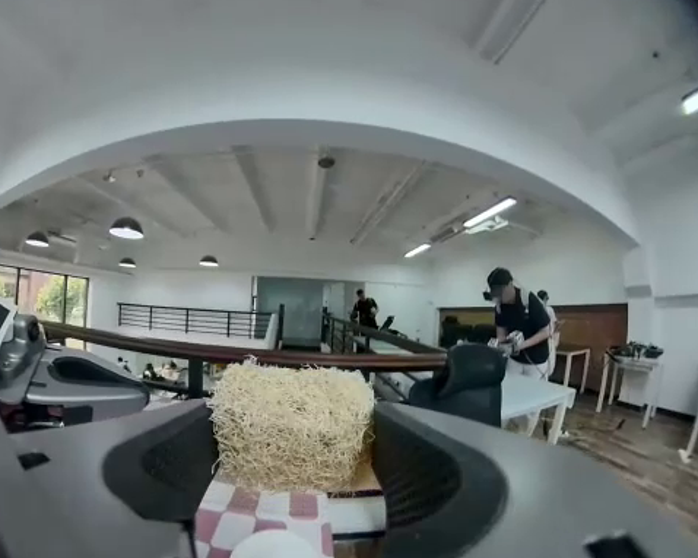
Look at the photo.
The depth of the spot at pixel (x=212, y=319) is 5.9 metres.
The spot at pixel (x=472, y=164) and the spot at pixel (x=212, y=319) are 7.1 metres apart.
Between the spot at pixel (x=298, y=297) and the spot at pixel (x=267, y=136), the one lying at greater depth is the spot at pixel (x=298, y=297).
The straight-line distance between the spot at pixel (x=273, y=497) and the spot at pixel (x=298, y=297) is 6.5 metres.
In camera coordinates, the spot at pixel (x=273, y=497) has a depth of 0.3 metres.
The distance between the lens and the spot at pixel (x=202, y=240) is 5.9 metres.
